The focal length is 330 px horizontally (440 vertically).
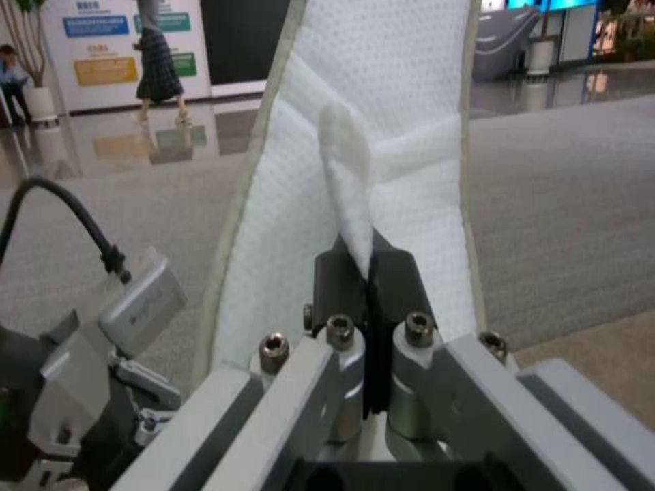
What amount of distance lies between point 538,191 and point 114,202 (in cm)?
200.9

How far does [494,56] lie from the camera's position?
411.8 cm

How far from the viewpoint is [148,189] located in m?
1.800

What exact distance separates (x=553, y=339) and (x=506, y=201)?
2.386 feet

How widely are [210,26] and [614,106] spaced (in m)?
4.453

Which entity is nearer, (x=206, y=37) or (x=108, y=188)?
(x=108, y=188)

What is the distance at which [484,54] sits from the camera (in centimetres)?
410.4

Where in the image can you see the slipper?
[388, 103]

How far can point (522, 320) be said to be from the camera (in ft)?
2.421

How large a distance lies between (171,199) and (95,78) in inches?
139.50

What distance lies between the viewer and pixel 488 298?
0.813m

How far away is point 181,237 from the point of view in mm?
1289

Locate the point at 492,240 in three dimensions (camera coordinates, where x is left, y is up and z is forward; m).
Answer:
(-0.534, 0.012, 1.061)

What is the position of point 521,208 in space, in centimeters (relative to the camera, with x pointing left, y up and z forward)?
(-73.3, 10.5, 123.1)

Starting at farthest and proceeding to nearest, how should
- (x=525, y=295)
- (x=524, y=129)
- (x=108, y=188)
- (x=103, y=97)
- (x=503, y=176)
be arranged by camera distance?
(x=103, y=97), (x=524, y=129), (x=108, y=188), (x=503, y=176), (x=525, y=295)

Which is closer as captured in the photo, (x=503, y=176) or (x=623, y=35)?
(x=503, y=176)

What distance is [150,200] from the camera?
5.439ft

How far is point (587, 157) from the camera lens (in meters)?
1.643
